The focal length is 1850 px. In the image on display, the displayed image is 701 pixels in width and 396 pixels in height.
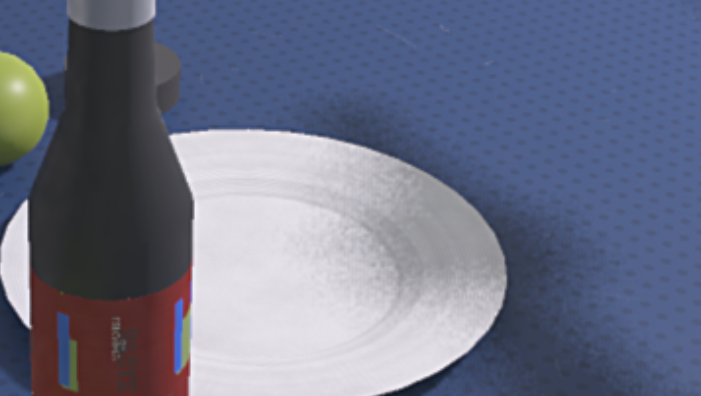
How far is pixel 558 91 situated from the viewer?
1061mm

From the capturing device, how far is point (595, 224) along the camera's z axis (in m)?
0.939

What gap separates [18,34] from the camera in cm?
107.8

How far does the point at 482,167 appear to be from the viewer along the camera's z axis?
3.217ft

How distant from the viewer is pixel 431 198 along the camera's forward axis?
92.5 centimetres

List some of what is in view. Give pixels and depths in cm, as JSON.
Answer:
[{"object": "plate", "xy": [317, 271], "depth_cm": 87.8}]

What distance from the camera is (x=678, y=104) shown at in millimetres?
1056
